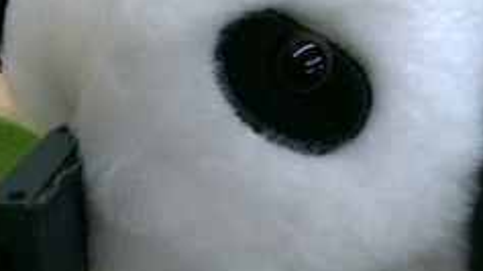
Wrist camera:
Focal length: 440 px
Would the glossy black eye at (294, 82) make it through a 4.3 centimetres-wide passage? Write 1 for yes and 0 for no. 1
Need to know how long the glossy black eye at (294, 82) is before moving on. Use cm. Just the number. 2.7
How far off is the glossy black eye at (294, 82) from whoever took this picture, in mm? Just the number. 72
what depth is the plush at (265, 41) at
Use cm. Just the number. 7.2
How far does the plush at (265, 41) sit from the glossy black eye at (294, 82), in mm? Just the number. 8
